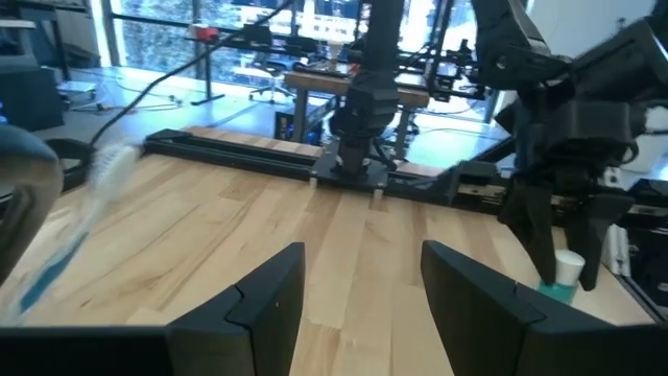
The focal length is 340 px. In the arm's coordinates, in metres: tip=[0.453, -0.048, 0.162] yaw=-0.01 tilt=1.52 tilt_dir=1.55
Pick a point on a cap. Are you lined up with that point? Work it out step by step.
Cap: pixel (569, 260)
Going straight down, the gripper lands: below the image
Offset right in the image: about 0.184 m
Offset up in the image: about 0.129 m
Image right, in the arm's axes = (cos(yaw), sin(yaw)) = (cos(-0.01), sin(-0.01)) = (1.000, -0.010)
Image up, in the arm's axes = (-sin(yaw), cos(yaw)) = (0.010, 1.000)
Move = offset right * image right + offset up * image up = 0.184 * (1.000, -0.010) + 0.129 * (0.010, 1.000) = (0.185, 0.127) m
Target = tip + move = (0.453, -0.048) + (0.185, 0.127) = (0.638, 0.079) m
Distance to move = sqrt(0.185^2 + 0.127^2) = 0.224 m
Lined up (within 0.02 m)? 0.224 >= 0.02, so no
